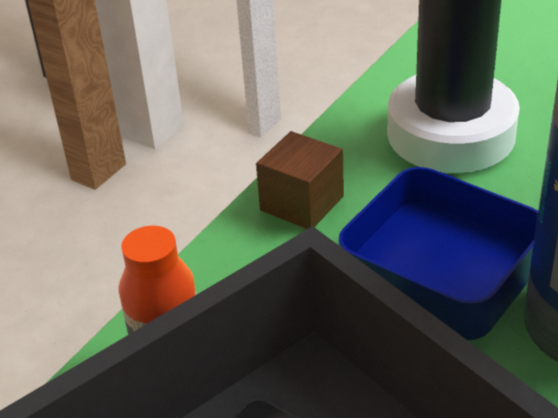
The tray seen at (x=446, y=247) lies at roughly 27.0 in from the camera.
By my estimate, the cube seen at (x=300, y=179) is 27.0 in from the camera.
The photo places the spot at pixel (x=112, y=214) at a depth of 79.3 in.
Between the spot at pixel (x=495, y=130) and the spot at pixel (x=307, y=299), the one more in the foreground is the spot at pixel (x=307, y=299).
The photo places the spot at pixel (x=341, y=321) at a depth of 23.5 in.
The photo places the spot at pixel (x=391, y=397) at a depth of 23.2 in.
